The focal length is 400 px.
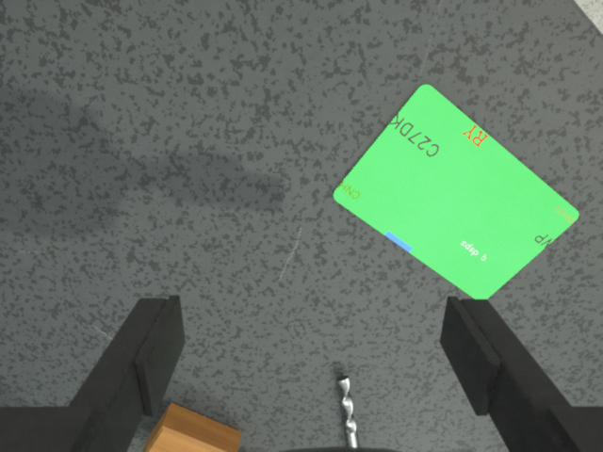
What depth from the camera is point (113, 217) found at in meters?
0.165

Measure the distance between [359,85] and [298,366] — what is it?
0.440 ft

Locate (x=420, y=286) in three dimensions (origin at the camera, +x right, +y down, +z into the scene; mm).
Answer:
(53, 27, 176)

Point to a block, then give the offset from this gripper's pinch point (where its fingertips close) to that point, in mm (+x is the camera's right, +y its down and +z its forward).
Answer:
(190, 433), offset (-59, 81, 100)

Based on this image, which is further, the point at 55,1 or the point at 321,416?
the point at 321,416

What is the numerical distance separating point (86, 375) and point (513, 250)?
0.212 meters

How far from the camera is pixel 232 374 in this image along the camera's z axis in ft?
0.656

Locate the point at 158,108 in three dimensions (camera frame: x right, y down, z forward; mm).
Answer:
(-52, -43, 146)

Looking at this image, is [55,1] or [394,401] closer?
[55,1]

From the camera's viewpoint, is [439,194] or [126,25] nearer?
[126,25]

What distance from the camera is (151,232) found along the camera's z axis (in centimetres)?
16.7

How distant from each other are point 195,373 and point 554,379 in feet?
0.588

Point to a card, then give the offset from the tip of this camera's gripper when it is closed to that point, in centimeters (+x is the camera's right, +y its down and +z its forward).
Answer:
(453, 196), offset (5.7, -3.5, 5.8)

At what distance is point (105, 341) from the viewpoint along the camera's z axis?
0.631ft

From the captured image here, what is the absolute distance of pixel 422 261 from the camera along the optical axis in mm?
170

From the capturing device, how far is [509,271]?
17.1 centimetres

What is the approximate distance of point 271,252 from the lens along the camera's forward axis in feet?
0.558

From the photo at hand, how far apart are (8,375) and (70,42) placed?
17.0 cm

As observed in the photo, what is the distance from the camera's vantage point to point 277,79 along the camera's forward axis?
14.1cm
